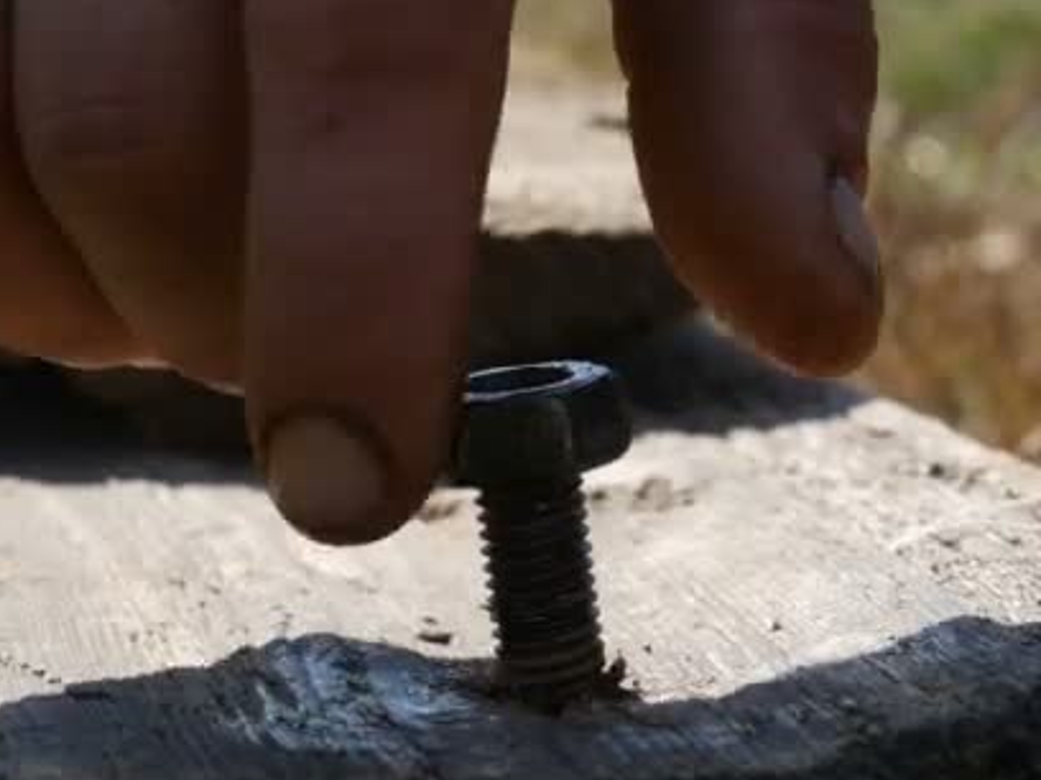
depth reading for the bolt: 11.0 inches.
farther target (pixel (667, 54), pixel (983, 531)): Pixel (983, 531).
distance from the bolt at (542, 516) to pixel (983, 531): 2.2 inches.
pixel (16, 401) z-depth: 16.1 inches.
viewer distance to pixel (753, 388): 15.4 inches.
